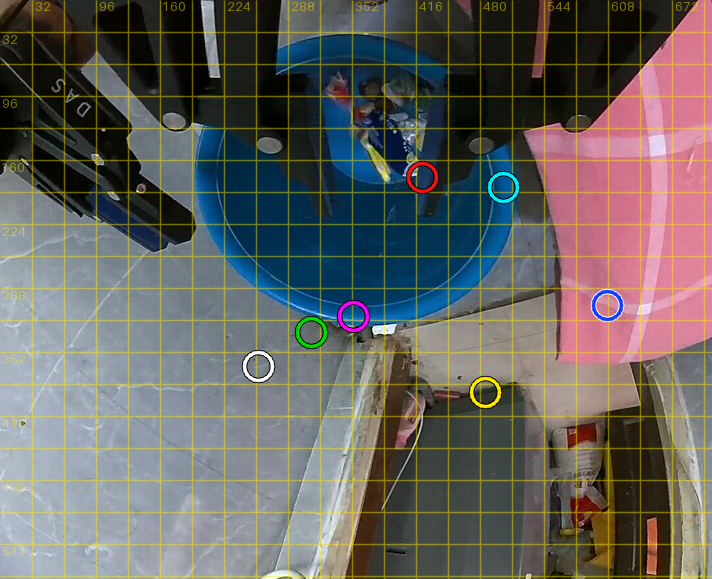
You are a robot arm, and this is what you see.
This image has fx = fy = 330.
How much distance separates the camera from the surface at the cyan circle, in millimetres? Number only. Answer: 204
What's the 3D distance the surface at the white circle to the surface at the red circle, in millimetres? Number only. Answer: 643
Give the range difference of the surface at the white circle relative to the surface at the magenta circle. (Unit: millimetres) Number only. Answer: 348
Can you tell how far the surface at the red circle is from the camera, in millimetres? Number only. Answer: 105
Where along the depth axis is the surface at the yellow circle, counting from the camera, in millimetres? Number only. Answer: 993
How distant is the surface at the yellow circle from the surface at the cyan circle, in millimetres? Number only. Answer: 952
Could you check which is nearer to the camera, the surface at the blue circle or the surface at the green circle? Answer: surface at the blue circle
